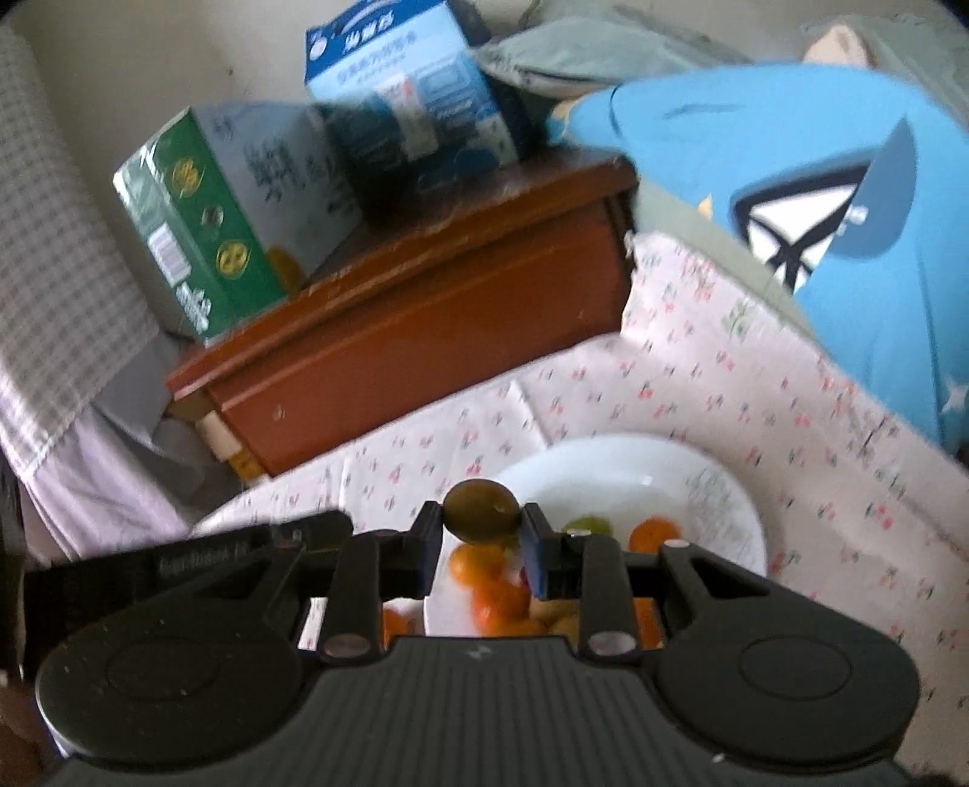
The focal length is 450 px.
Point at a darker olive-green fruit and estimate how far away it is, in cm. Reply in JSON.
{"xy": [482, 512], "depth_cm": 12.5}
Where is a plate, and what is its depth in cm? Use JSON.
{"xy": [661, 470], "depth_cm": 27.5}
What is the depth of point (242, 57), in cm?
50.5
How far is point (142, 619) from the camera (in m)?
0.051
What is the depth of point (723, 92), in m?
0.170
